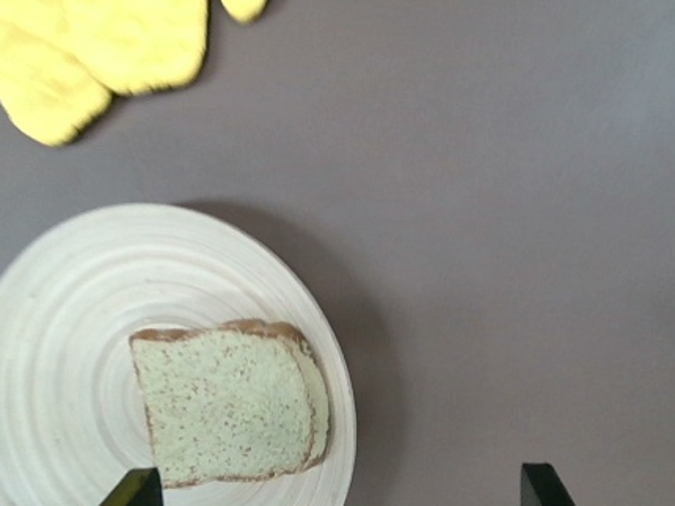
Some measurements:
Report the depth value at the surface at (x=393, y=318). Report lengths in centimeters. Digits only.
43.5
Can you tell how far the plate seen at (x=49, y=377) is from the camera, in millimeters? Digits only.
480
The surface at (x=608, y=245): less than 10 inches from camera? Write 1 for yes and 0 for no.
0
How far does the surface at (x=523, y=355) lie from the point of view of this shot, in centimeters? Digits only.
41.2
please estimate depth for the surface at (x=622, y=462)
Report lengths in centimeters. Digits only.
40.0
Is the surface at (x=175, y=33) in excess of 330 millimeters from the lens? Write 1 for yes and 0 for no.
1
